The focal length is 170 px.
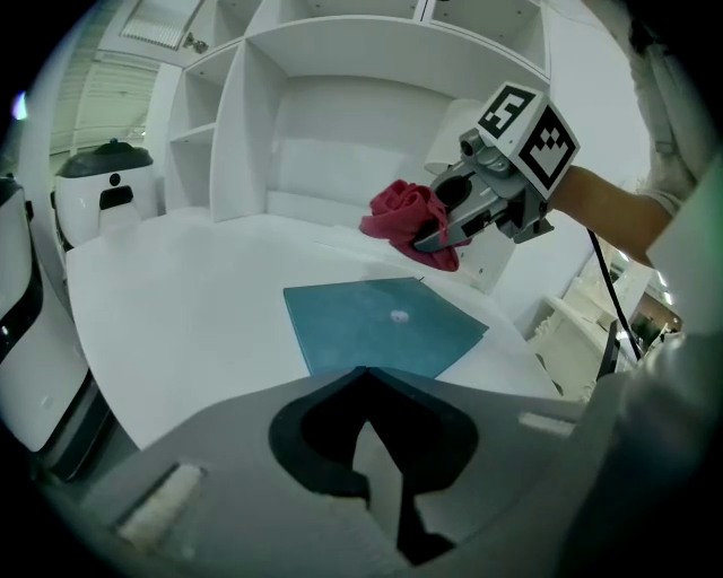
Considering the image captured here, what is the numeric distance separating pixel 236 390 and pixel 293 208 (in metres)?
0.570

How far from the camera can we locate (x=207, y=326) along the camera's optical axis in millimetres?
111

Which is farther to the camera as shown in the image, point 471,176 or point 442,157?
point 442,157

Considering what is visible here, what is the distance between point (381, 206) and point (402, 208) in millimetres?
22

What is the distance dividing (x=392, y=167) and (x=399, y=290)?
1.407 feet

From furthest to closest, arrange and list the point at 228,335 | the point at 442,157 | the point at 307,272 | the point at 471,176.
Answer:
the point at 442,157
the point at 307,272
the point at 471,176
the point at 228,335

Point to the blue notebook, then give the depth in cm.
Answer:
[380,329], 15.7 cm

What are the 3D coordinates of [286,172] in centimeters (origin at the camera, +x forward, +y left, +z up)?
(49.2, 26.3, 39.0)

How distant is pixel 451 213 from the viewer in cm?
15.1

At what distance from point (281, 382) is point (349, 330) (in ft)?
0.229

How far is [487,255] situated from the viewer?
1.169 ft

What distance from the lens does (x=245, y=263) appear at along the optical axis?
21.3 centimetres

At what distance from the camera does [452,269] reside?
19.0 centimetres

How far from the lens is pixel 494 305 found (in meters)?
0.294

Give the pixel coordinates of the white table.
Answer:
(170, 305)

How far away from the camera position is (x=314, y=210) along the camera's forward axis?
0.518 m

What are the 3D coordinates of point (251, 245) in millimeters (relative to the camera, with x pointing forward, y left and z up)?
(271, 201, 72)

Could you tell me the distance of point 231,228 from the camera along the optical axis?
13.04 inches

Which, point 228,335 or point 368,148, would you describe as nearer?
point 228,335
